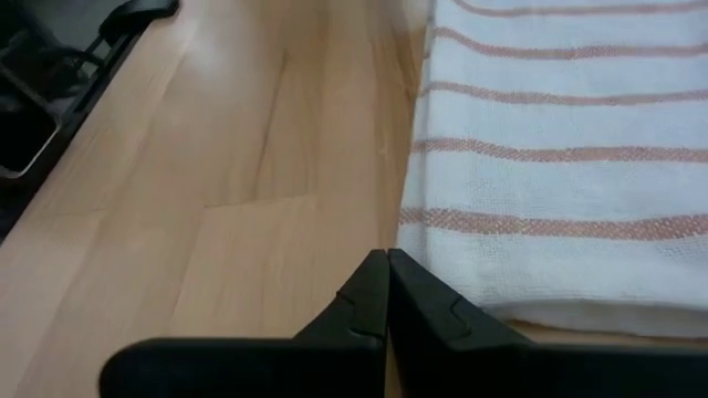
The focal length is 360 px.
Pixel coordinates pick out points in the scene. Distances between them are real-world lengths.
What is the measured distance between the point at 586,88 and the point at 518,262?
8.6 centimetres

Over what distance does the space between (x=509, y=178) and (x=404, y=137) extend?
0.149 ft

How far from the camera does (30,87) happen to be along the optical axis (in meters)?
0.177

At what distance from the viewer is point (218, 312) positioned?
0.117 meters

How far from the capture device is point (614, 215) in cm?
10.3

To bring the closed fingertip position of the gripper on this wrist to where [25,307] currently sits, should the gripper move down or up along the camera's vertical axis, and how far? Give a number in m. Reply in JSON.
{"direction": "down", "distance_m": 0.021}

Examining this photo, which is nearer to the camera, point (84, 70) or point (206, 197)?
point (206, 197)

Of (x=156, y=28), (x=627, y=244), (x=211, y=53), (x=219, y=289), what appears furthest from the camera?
(x=156, y=28)

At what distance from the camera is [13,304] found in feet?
0.435

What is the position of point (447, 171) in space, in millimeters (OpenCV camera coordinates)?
(30, -9, 116)

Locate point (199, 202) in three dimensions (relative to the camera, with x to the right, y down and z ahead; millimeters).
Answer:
(-64, 1, 146)

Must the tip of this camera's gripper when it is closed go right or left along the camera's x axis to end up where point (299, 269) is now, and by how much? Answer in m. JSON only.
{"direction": "left", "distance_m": 0.030}

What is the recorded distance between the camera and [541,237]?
10.1 cm

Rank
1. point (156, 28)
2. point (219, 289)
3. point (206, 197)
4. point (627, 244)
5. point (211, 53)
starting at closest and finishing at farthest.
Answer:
1. point (627, 244)
2. point (219, 289)
3. point (206, 197)
4. point (211, 53)
5. point (156, 28)

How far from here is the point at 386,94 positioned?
0.162 m

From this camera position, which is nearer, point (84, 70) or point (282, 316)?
point (282, 316)

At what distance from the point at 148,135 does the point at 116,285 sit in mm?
83

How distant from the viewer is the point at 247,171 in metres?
0.152

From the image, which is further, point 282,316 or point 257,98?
point 257,98

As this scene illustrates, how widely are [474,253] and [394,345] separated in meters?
0.033

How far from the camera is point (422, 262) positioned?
4.07 inches

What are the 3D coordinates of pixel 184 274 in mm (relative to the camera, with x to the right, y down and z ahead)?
(-61, 27, 127)

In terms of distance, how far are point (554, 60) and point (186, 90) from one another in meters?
0.185

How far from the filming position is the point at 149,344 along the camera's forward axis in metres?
0.035

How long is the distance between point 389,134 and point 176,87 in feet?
0.435

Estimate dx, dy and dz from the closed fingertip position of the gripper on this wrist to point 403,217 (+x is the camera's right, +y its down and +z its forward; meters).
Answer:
(0.005, -0.013, 0.005)

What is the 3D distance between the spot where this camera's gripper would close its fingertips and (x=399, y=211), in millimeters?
24
